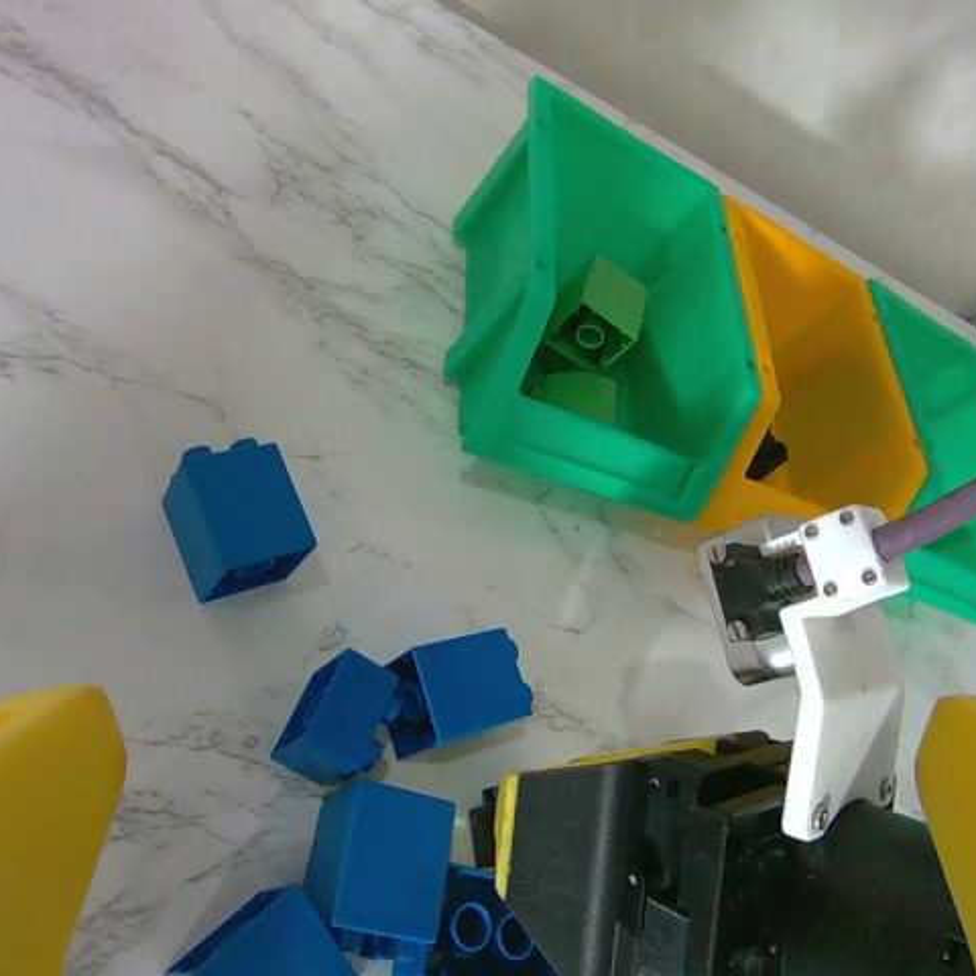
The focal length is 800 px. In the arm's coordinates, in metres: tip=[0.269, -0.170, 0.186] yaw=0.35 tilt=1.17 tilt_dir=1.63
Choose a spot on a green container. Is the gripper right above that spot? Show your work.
Green container: at (576, 194)
Where the gripper would land: (168, 871)
Error right in the picture ~ 0.114 m
Error up in the picture ~ 0.319 m
Picture right, in the arm's axes = (cos(yaw), sin(yaw)) = (cos(0.35), sin(0.35)) = (0.939, 0.343)
Picture up, in the arm's axes = (-sin(yaw), cos(yaw)) = (-0.343, 0.939)
Move = error right * picture right + error up * picture up = 0.114 * (0.939, 0.343) + 0.319 * (-0.343, 0.939) = (-0.002, 0.339) m
Goal = tip + move = (0.269, -0.170) + (-0.002, 0.339) = (0.267, 0.169) m
Length of the move = sqrt((-0.002)**2 + 0.339**2) = 0.339 m
Lined up (within 0.02 m)? 0.339 >= 0.02, so no
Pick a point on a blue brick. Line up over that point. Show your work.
Blue brick: at (232, 503)
Where the gripper would land: (168, 871)
Error right in the picture ~ -0.011 m (as if seen from straight overhead; perspective puts the point's pixel right of the landing spot)
Error up in the picture ~ 0.100 m
Picture right, in the arm's axes = (cos(yaw), sin(yaw)) = (cos(0.35), sin(0.35)) = (0.939, 0.343)
Picture up, in the arm's axes = (-sin(yaw), cos(yaw)) = (-0.343, 0.939)
Move = error right * picture right + error up * picture up = -0.011 * (0.939, 0.343) + 0.100 * (-0.343, 0.939) = (-0.045, 0.090) m
Goal = tip + move = (0.269, -0.170) + (-0.045, 0.090) = (0.224, -0.080) m
Length of the move = sqrt((-0.045)**2 + 0.090**2) = 0.101 m
Lined up before the move (within 0.02 m)? 0.101 >= 0.02, so no
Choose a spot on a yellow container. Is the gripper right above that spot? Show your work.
Yellow container: at (832, 395)
Where the gripper would land: (168, 871)
Error right in the picture ~ 0.299 m
Error up in the picture ~ 0.271 m
Picture right, in the arm's axes = (cos(yaw), sin(yaw)) = (cos(0.35), sin(0.35)) = (0.939, 0.343)
Picture up, in the arm's axes = (-sin(yaw), cos(yaw)) = (-0.343, 0.939)
Move = error right * picture right + error up * picture up = 0.299 * (0.939, 0.343) + 0.271 * (-0.343, 0.939) = (0.188, 0.357) m
Goal = tip + move = (0.269, -0.170) + (0.188, 0.357) = (0.457, 0.187) m
Length of the move = sqrt(0.188**2 + 0.357**2) = 0.403 m
Lined up (within 0.02 m)? 0.403 >= 0.02, so no
